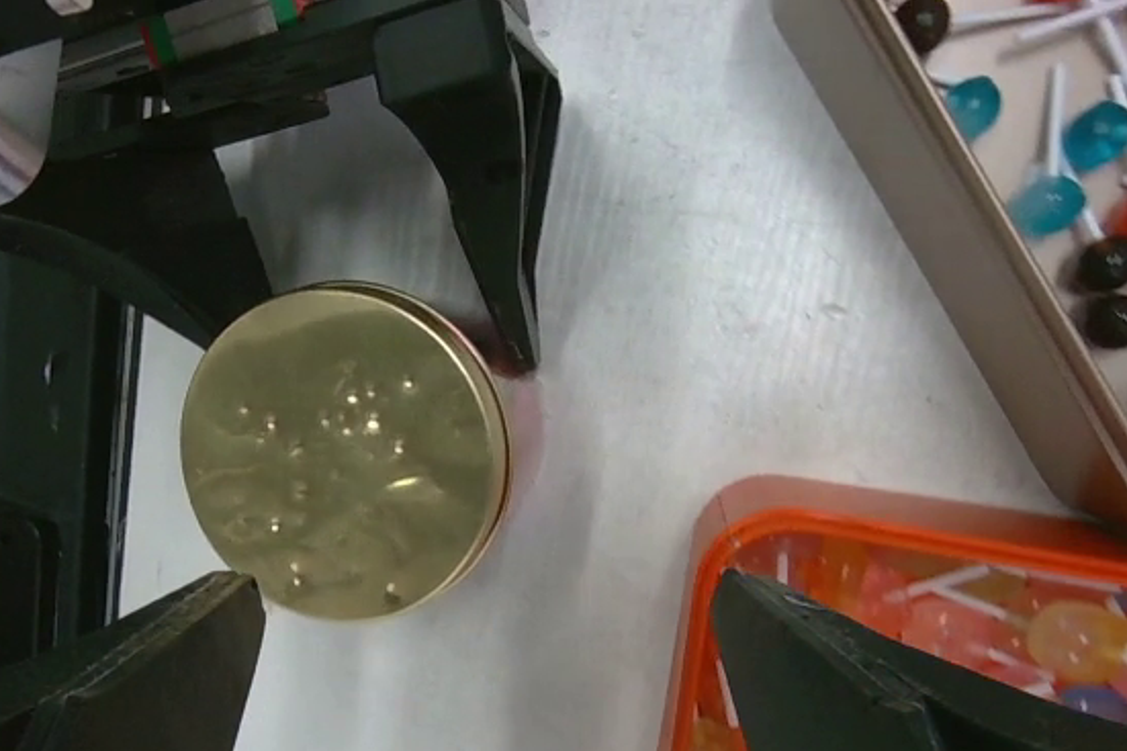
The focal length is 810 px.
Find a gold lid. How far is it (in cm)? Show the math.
Location: (344, 445)
Edge pixels: (345, 285), (345, 619)
Apparent size = 619 - 285 = 334 px
Physical size ≈ 7.9 cm
Depth = focal length * physical size / apparent size = 810 * 7.9 / 334 = 19.2 cm
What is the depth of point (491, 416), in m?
0.18
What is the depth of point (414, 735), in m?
0.27
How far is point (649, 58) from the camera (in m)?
0.22
